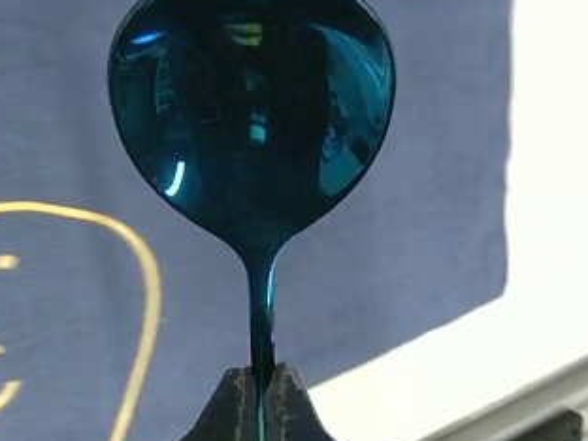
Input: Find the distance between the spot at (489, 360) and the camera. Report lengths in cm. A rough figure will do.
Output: 48
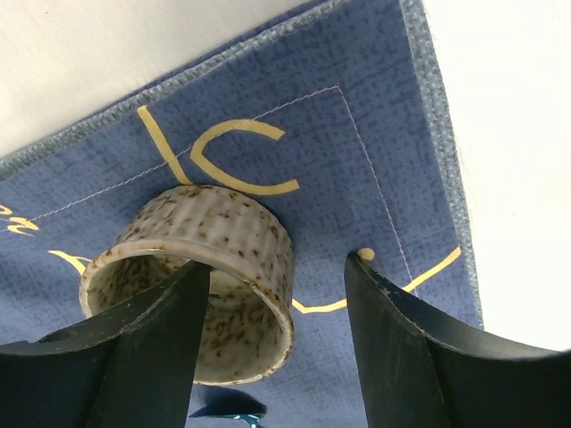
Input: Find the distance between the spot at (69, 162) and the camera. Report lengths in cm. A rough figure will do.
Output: 13
